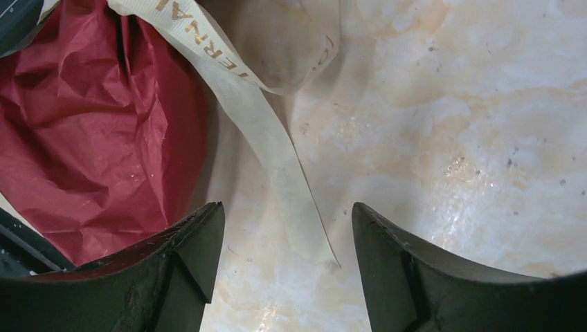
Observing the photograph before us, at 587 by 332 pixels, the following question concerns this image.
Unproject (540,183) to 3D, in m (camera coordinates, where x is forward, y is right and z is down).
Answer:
(0.153, 0.127, 0.008)

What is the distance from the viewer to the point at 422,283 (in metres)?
0.07

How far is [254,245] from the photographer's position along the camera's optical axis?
212 mm

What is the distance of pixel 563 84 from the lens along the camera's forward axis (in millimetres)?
145

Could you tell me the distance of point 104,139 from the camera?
184mm

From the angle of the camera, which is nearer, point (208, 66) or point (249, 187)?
point (208, 66)

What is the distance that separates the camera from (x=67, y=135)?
0.605 ft

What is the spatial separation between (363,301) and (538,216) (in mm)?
109

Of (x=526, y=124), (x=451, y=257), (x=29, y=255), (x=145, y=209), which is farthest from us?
(x=29, y=255)

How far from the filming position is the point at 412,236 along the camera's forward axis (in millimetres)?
101

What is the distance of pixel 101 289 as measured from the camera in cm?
5.4

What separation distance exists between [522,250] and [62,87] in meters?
0.26

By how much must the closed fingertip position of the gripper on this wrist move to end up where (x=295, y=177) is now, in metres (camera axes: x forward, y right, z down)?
(0.046, 0.005, -0.014)

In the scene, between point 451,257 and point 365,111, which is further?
point 365,111

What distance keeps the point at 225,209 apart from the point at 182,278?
4.86 inches

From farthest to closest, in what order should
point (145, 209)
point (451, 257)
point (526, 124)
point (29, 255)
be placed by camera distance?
point (29, 255) > point (145, 209) > point (526, 124) > point (451, 257)

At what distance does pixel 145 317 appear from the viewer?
0.07 meters

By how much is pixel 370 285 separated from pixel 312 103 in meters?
0.11

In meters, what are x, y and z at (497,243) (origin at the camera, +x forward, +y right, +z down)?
(0.162, 0.112, 0.041)

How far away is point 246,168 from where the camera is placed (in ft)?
0.68

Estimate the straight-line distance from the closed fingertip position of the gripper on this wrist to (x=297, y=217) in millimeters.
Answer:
51

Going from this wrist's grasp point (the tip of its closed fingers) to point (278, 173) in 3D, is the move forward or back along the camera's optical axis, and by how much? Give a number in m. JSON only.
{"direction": "forward", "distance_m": 0.050}

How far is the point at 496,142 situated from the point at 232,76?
15.0cm

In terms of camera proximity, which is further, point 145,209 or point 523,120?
point 145,209

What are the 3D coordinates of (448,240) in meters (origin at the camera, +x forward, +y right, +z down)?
(0.170, 0.089, 0.041)

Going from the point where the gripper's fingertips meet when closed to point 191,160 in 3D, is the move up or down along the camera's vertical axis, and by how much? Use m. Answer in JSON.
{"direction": "up", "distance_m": 0.025}

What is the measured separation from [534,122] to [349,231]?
0.374ft
